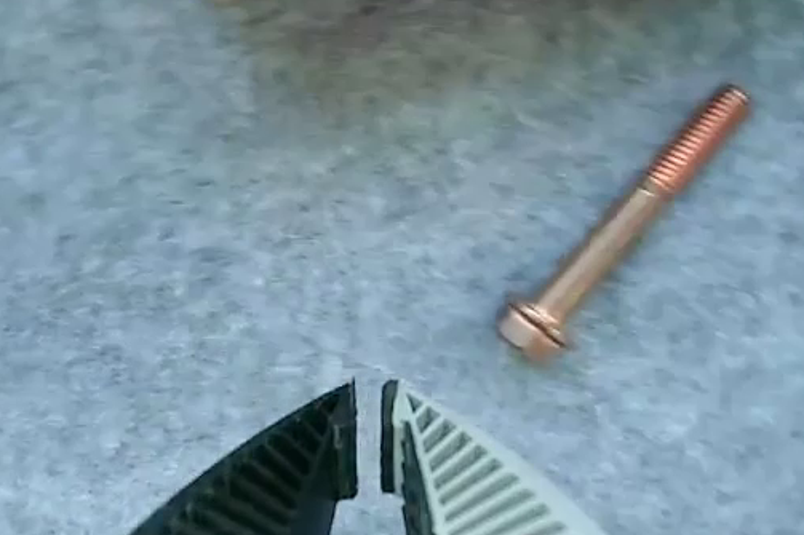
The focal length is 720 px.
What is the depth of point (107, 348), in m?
0.177
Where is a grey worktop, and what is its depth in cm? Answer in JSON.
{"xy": [122, 232], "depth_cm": 17.0}
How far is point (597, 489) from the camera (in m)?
0.180
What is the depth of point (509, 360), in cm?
17.4
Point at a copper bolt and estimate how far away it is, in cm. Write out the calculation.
Pixel: (627, 222)
Edges: (518, 347), (747, 108)
Span in the image = √((747 - 518)² + (347 - 108)²) = 331 px
Actual span ≈ 7.2 cm
Distance from the camera = focal length × actual span / span in the image = 720 × 7.2 / 331 = 15.7 cm
